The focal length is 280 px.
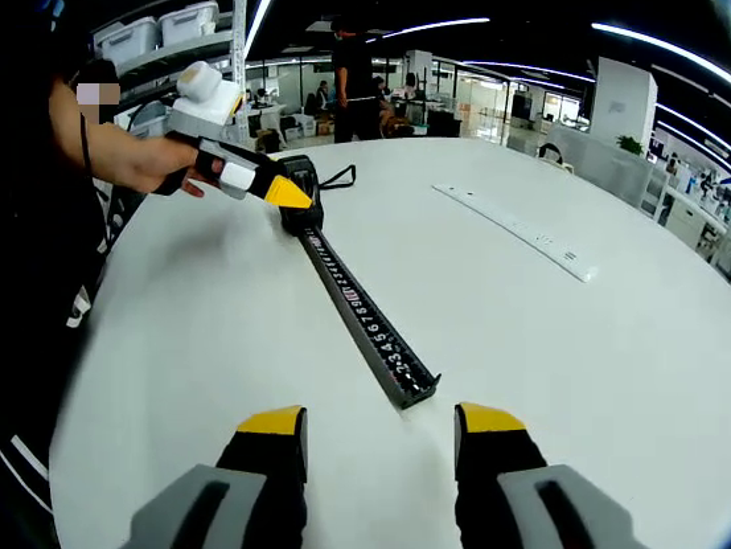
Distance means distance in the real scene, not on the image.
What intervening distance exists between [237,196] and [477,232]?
0.928 feet

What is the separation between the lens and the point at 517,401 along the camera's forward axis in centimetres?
15.1

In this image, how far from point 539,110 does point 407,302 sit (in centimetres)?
651.2

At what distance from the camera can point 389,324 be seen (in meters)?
0.195

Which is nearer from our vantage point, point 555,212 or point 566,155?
point 555,212

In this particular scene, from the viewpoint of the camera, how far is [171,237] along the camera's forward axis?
334 mm

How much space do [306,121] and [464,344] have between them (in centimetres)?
506.2

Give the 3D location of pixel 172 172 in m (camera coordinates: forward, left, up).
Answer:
(0.230, 0.205, 0.106)

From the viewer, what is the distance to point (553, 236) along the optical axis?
329 mm

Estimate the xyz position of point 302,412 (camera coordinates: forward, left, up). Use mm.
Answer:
(97, 25, -53)

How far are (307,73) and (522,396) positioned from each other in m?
6.570

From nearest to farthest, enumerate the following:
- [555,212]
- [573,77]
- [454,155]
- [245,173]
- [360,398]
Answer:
1. [360,398]
2. [245,173]
3. [555,212]
4. [454,155]
5. [573,77]

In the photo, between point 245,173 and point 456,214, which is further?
point 456,214

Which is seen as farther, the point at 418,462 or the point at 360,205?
the point at 360,205

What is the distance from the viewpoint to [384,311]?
222mm

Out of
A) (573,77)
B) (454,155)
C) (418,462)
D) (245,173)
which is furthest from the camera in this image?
(573,77)

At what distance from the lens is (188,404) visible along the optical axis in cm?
14.8

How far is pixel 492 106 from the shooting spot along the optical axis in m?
4.748

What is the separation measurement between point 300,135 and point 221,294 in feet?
16.035

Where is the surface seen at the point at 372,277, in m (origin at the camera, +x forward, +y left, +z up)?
(0.257, -0.006, -0.002)

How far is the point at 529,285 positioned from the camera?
246mm

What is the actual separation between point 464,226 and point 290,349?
260 millimetres

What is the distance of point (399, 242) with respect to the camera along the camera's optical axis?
1.003ft
